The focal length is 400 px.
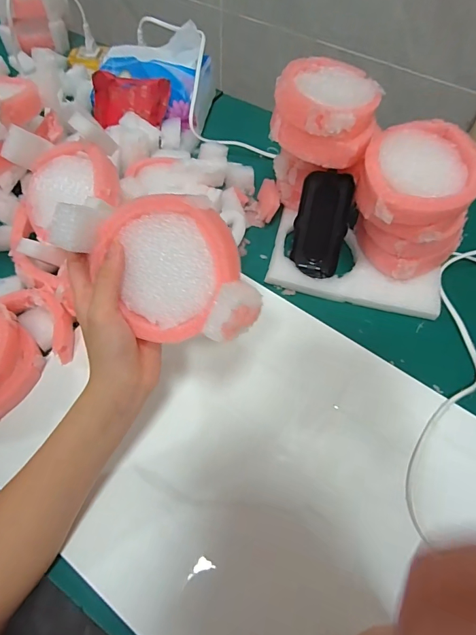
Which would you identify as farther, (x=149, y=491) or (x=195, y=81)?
(x=195, y=81)

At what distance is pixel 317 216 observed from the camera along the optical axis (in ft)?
1.434

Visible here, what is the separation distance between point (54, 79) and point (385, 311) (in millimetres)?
435

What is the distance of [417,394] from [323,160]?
23.5 centimetres

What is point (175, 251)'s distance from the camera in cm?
26.0

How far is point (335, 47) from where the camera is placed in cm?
60.3

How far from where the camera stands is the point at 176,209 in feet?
0.831

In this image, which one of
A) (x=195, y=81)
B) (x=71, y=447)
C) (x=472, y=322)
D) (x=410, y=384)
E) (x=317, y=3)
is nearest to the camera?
(x=71, y=447)

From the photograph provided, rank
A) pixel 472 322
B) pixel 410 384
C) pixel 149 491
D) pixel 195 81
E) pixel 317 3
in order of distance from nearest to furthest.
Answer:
1. pixel 149 491
2. pixel 410 384
3. pixel 472 322
4. pixel 195 81
5. pixel 317 3

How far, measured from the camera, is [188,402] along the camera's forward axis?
1.186 feet

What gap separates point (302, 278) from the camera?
1.416 ft

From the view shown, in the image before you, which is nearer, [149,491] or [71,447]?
[71,447]

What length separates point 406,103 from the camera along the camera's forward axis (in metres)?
0.623

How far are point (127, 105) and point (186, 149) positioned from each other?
9.1 centimetres

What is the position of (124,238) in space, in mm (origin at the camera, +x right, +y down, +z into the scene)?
(-77, -54, 266)

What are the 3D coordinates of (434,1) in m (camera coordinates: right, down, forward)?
(0.242, -0.391, 0.499)

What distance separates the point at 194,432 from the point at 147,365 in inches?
3.88

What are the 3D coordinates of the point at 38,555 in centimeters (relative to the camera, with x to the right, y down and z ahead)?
(-14.3, 17.0, 28.0)

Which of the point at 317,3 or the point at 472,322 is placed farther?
the point at 317,3

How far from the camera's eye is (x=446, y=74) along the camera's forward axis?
540 mm

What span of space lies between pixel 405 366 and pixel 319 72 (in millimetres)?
295

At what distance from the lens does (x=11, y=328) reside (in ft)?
1.132

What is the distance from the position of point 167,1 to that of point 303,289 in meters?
0.606
